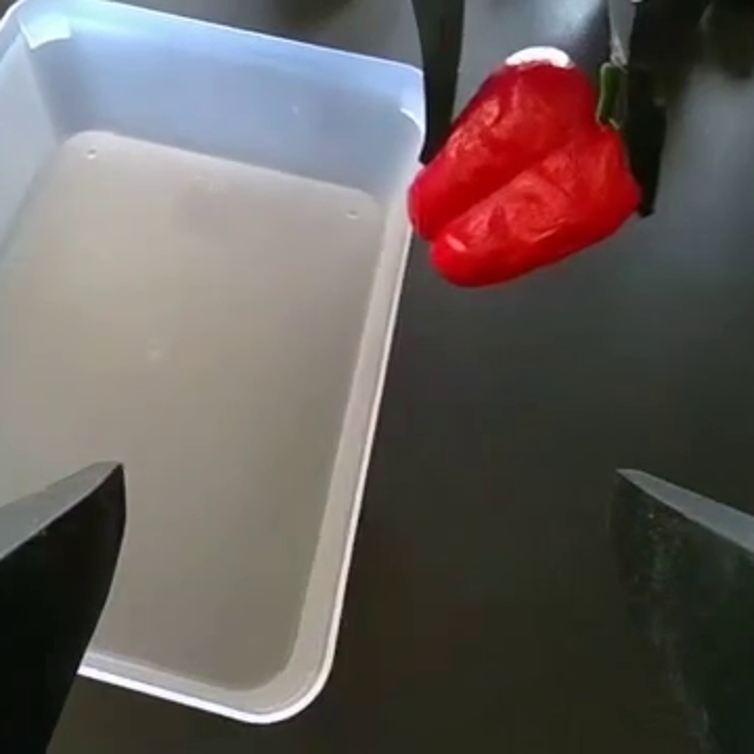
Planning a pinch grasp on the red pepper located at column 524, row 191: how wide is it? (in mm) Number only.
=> 66
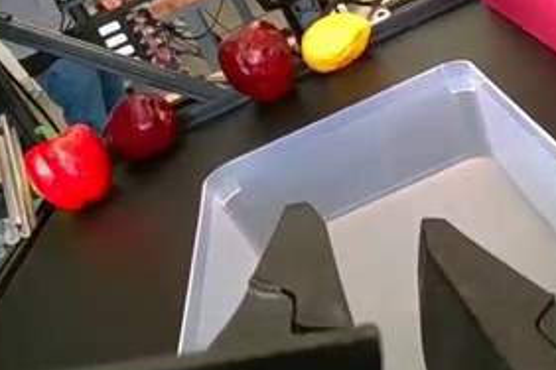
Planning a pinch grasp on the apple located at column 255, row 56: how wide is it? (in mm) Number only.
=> 78
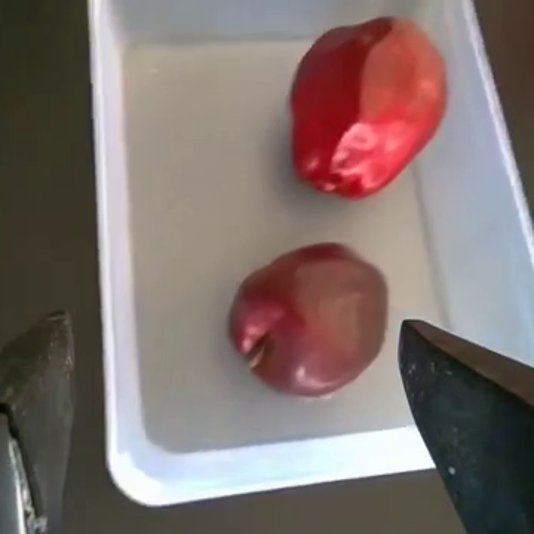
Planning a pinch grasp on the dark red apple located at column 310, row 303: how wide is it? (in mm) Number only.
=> 75
